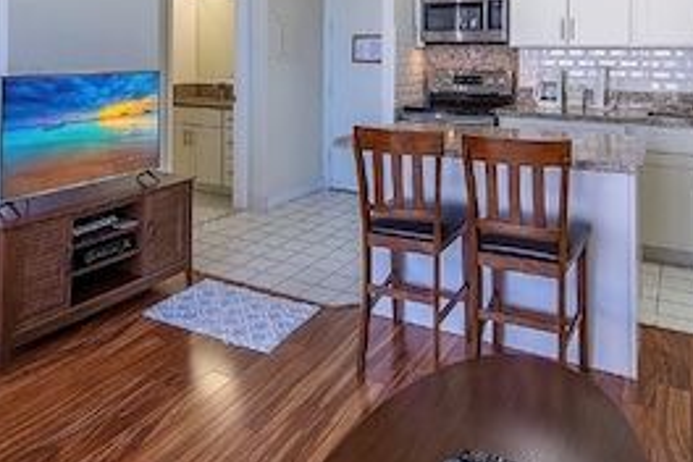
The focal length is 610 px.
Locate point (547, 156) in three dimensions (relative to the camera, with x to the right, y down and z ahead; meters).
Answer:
(0.73, -0.30, 2.21)

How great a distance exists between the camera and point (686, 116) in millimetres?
3942

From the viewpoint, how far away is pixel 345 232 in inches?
187

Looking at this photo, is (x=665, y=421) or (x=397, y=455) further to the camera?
(x=665, y=421)

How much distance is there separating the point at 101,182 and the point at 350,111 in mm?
2975

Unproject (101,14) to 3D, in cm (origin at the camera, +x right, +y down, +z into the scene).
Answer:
(-146, -131, 344)

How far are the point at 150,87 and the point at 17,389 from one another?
1607 millimetres

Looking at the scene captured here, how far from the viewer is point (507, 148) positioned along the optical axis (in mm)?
2263

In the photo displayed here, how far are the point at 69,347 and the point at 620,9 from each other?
389cm

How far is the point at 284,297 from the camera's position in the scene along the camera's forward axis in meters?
3.55

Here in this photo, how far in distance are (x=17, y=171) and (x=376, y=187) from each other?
1660mm

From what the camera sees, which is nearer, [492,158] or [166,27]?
[492,158]

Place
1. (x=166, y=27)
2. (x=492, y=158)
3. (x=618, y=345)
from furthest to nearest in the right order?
1. (x=166, y=27)
2. (x=618, y=345)
3. (x=492, y=158)

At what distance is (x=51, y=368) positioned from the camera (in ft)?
9.26

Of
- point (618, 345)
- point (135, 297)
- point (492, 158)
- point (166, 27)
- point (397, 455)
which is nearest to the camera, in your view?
point (397, 455)

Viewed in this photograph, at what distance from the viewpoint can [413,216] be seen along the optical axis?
2.61 m

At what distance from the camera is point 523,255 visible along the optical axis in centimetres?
246

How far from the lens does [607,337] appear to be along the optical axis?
9.20ft

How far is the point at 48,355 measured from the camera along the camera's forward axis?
293 centimetres

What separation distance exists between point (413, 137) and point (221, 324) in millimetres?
1451

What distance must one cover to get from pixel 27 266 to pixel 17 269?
0.06 meters

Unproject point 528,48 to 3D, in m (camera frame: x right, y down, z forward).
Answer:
(1.41, -1.44, 4.51)

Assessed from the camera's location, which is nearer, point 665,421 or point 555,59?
point 665,421
